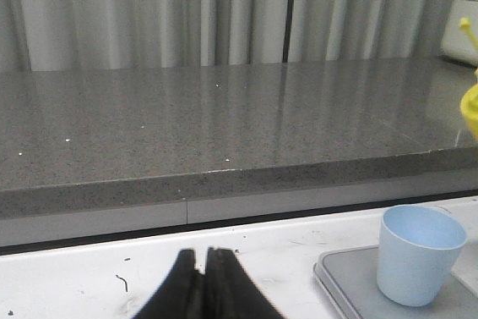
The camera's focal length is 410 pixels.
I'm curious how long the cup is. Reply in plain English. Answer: The maximum extent of the cup is roughly 10.2 cm.
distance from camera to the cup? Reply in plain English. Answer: The camera sees the cup at a depth of 39.7 cm.
